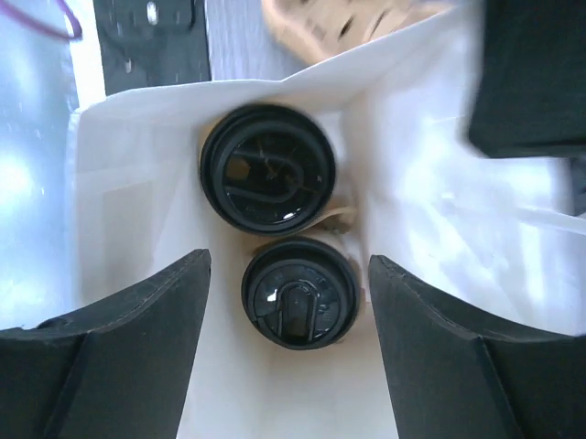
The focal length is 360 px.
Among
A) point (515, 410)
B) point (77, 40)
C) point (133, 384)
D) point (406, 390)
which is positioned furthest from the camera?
point (77, 40)

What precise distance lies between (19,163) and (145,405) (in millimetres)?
368

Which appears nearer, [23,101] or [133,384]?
[133,384]

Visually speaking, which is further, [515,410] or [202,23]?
[202,23]

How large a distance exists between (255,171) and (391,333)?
140 millimetres

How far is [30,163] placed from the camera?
1.154 feet

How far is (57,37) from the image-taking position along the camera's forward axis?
33.4cm

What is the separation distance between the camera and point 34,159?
35.2 cm

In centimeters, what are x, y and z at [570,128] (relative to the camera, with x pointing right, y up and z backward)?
(6.9, 2.3, -8.8)

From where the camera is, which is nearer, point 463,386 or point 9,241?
point 463,386

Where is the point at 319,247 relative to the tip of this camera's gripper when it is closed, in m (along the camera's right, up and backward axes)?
(0.020, -0.002, -0.103)

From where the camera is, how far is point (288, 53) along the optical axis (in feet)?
1.149

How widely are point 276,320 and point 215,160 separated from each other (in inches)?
4.70

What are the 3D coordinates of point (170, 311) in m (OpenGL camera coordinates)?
(-0.036, -0.027, -0.104)

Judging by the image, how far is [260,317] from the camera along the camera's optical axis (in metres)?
0.255

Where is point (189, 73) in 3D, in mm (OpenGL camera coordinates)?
(-103, 142, -348)

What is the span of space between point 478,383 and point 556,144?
2.66 inches

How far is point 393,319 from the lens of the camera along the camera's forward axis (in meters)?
0.114

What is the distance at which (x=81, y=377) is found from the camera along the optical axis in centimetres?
6.1

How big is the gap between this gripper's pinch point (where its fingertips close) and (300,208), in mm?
88

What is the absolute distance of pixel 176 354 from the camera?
0.109 meters

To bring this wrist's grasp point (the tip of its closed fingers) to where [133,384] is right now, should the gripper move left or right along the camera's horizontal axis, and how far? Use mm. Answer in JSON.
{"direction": "left", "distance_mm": 34}

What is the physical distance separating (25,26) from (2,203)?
171 mm

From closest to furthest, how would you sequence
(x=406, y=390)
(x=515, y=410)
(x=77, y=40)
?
(x=515, y=410) → (x=406, y=390) → (x=77, y=40)

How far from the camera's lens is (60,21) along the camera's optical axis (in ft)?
1.086

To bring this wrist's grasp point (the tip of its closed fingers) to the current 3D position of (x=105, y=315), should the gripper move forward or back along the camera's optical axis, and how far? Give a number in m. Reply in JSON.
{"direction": "back", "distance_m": 0.070}

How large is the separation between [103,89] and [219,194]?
0.703 feet
